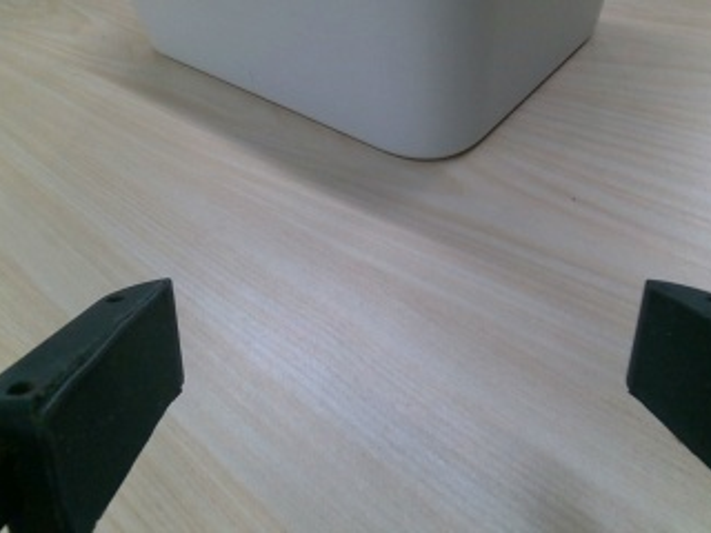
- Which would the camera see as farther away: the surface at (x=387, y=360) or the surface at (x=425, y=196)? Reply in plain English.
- Of the surface at (x=387, y=360) and the surface at (x=425, y=196), the more distant from the viewpoint is the surface at (x=425, y=196).
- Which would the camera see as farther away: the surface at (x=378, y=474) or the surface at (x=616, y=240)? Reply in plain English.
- Of the surface at (x=378, y=474) and the surface at (x=616, y=240), the more distant from the viewpoint is the surface at (x=616, y=240).
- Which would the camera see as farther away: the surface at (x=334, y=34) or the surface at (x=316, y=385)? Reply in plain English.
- Of the surface at (x=334, y=34) and the surface at (x=316, y=385), the more distant from the viewpoint is the surface at (x=334, y=34).
